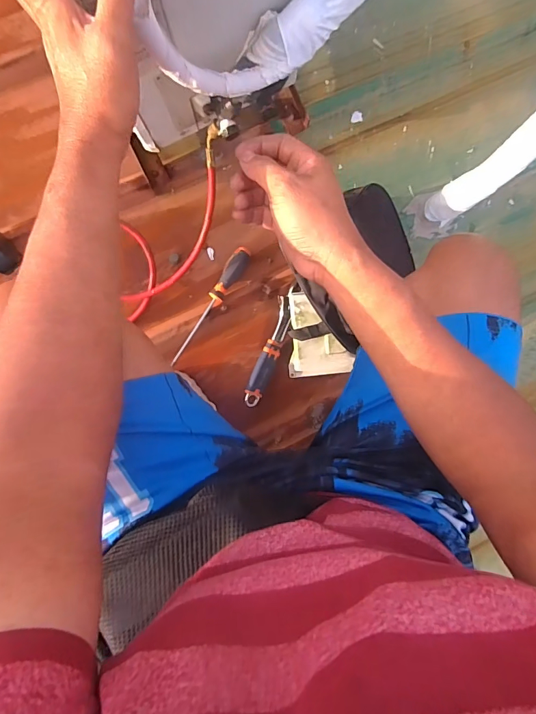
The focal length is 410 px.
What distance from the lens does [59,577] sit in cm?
22.2

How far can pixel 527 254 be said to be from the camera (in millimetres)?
839

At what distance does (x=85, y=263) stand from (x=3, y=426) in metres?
0.12

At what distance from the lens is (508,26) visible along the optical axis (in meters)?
0.81

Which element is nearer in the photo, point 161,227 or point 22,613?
point 22,613

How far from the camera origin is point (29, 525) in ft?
0.77

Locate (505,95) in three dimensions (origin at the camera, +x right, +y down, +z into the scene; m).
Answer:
(0.472, -0.520, 0.807)

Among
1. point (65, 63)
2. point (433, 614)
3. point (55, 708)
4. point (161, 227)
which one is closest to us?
point (55, 708)

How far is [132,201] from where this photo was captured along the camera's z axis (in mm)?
722

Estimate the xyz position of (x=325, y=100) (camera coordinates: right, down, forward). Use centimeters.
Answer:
(11.1, -49.3, 78.1)

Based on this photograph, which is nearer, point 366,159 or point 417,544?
point 417,544

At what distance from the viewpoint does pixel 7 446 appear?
0.26 m

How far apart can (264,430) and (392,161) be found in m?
0.59

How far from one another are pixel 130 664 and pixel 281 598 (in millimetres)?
95

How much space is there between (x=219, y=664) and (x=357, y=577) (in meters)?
0.10

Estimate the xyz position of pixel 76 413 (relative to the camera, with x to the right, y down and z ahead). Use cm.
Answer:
(-13.3, 3.9, 28.6)

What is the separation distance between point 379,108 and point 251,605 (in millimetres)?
862

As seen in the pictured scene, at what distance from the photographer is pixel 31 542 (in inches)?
8.92

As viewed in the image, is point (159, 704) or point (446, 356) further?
point (446, 356)

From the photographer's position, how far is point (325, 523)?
367 millimetres

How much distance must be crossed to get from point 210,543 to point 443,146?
849 millimetres

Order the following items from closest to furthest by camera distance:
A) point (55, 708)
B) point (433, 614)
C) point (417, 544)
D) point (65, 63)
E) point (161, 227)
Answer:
point (55, 708) → point (433, 614) → point (65, 63) → point (417, 544) → point (161, 227)

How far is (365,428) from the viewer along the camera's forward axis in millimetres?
491
